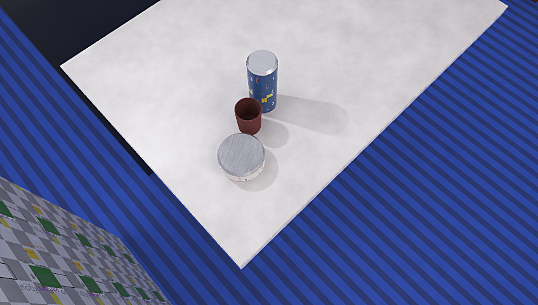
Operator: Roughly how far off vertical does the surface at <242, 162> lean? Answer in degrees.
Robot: 90°
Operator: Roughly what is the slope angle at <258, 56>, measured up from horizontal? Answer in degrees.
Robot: 0°
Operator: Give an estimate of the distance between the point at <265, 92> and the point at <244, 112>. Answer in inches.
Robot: 3 in
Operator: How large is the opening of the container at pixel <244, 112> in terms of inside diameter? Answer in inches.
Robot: 2 in
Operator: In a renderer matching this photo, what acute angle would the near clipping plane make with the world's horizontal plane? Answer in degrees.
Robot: 24°
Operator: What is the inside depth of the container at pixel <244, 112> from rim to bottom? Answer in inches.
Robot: 2 in
